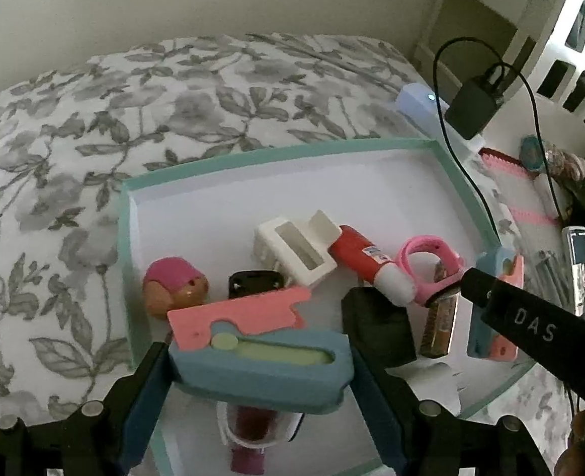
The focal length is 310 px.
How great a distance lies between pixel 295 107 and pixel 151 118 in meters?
0.15

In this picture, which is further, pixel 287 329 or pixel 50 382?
pixel 50 382

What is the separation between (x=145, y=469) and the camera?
13.5 centimetres

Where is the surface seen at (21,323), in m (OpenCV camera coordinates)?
(-0.205, 0.060, 0.160)

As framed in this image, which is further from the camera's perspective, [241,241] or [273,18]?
[273,18]

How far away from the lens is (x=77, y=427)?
52mm

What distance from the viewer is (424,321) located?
0.21 meters

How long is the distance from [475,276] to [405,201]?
122mm

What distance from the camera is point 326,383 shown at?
0.322ft

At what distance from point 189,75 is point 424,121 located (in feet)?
0.91

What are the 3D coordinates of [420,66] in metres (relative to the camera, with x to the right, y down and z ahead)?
(0.260, -0.341, 0.506)

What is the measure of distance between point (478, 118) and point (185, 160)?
29.5 centimetres

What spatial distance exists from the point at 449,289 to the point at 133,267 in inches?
8.07

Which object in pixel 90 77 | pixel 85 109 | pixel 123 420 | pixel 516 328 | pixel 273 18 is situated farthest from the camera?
pixel 273 18

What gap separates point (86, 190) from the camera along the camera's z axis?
223 mm

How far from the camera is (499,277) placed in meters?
0.15

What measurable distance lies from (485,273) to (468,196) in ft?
0.43

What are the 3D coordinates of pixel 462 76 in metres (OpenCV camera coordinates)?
(0.290, -0.274, 0.410)

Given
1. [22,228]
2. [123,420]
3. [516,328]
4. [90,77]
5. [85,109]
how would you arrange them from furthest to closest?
[90,77], [85,109], [22,228], [516,328], [123,420]

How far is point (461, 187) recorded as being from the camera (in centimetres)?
25.9

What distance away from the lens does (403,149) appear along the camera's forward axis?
275mm

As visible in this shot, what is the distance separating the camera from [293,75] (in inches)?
13.23

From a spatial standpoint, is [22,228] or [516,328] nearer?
[516,328]
